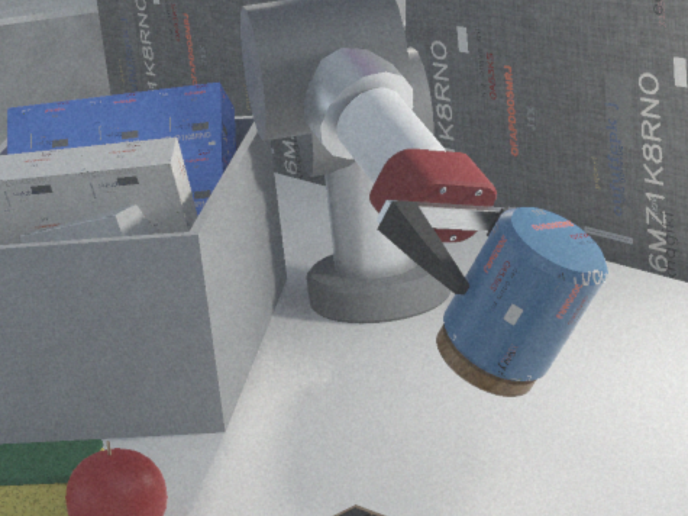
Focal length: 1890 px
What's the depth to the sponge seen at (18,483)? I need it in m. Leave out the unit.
1.40
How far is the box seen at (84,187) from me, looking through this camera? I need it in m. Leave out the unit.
1.60
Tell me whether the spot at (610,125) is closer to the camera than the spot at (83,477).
no
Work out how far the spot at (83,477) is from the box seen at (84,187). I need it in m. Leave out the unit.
0.34
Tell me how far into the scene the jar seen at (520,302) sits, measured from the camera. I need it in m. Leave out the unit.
1.24
